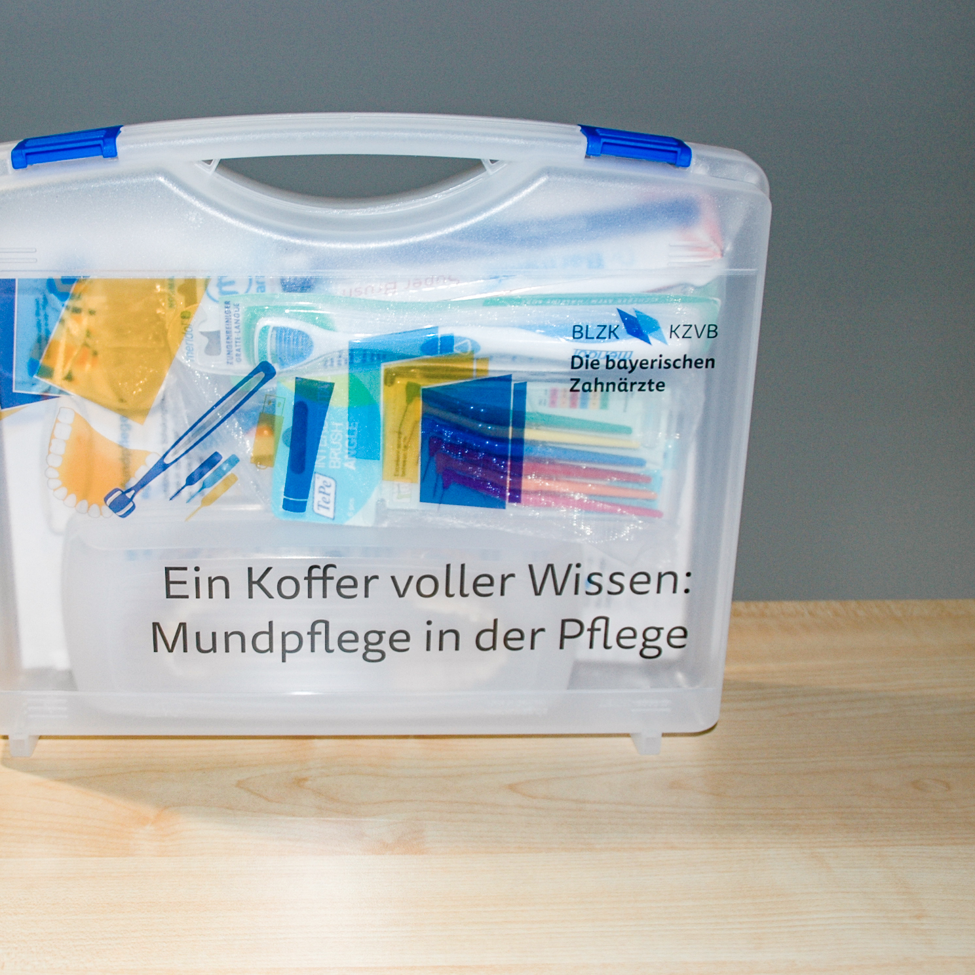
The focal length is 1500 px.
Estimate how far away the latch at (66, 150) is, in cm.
65.1
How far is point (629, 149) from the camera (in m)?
0.646
